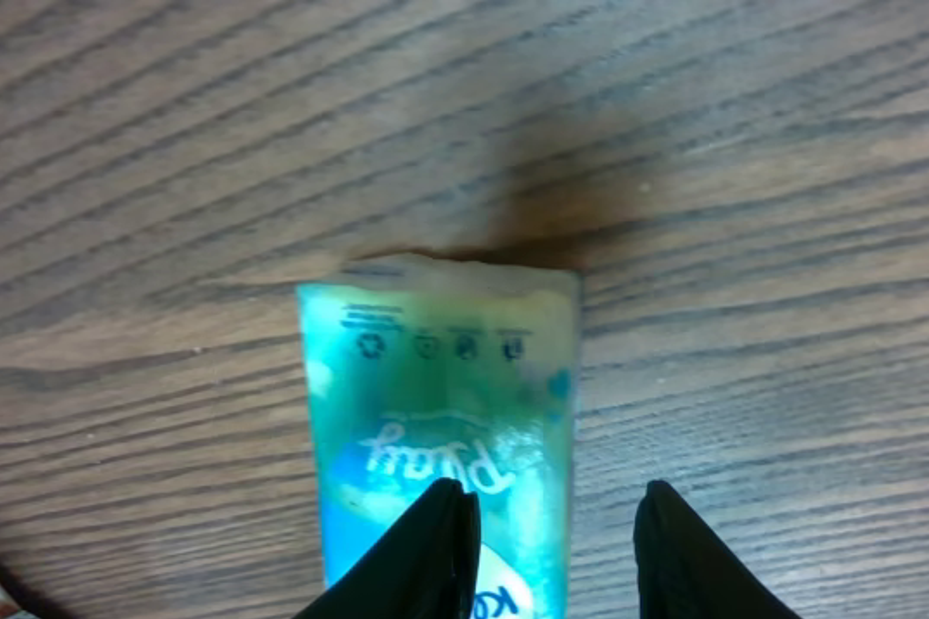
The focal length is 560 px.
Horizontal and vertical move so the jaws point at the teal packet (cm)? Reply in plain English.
1.7 cm to the left and 2.6 cm up in the gripper's frame.
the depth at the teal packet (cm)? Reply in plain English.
Around 9.5 cm.
